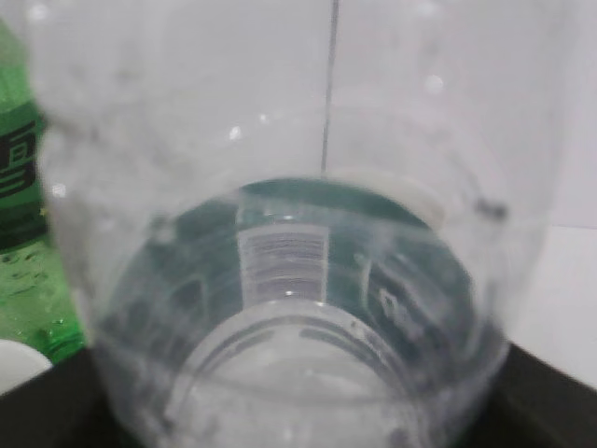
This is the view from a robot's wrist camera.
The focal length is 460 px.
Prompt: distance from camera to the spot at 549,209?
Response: 14.1 inches

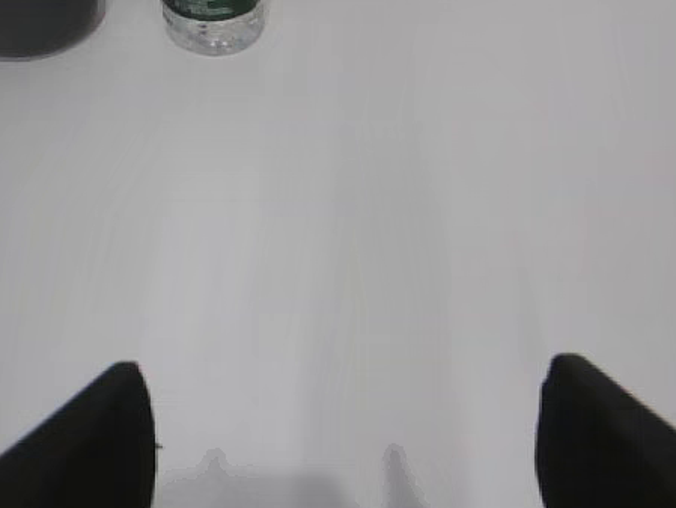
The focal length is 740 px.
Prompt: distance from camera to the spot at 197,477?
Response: 11.0 inches

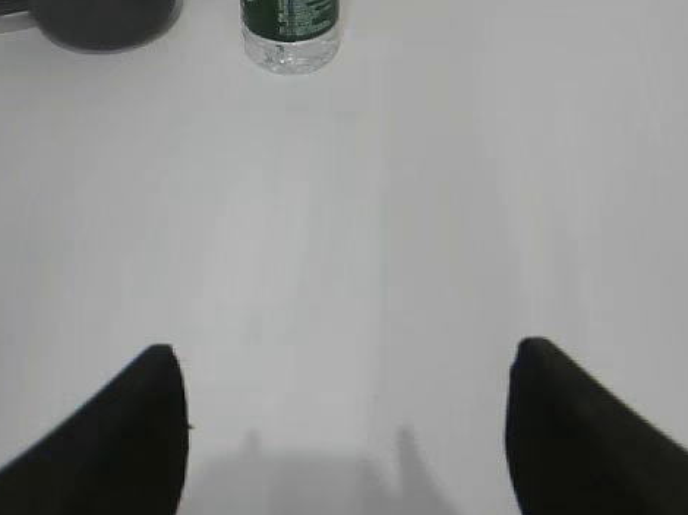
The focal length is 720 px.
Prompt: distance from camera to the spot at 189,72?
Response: 16.1 inches

